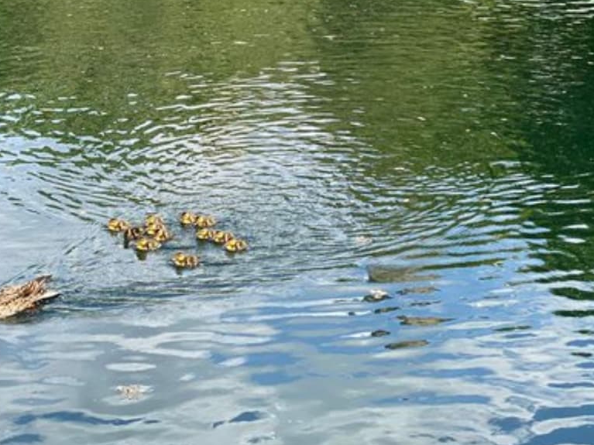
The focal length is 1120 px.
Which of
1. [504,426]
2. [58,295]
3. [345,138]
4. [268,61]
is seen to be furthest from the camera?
[268,61]

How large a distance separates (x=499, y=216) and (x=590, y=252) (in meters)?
1.90

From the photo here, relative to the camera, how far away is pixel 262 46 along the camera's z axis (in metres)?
31.0

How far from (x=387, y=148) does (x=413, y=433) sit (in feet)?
33.1

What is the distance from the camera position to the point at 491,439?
39.0 feet

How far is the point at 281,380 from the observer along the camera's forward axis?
517 inches

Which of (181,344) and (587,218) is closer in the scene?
(181,344)

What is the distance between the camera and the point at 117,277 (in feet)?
51.9

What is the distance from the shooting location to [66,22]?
3356cm

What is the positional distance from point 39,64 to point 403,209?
13874 millimetres

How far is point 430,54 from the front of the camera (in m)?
28.8

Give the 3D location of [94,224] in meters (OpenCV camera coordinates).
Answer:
(-3.20, 0.02, 17.71)

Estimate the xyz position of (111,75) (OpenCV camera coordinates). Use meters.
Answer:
(-4.53, -3.61, 27.41)

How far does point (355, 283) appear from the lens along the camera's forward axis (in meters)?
15.4

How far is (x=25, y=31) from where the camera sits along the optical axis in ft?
106

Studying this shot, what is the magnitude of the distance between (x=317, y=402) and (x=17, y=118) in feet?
44.5

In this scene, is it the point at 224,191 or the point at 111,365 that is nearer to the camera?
the point at 111,365

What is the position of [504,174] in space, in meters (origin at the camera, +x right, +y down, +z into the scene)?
(3.68, -0.85, 19.80)

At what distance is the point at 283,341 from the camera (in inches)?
551

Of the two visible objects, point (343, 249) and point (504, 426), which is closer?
point (504, 426)

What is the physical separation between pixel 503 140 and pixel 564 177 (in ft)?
7.61

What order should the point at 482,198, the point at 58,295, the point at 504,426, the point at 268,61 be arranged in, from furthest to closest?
the point at 268,61
the point at 482,198
the point at 58,295
the point at 504,426

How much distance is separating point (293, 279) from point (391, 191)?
3960 mm
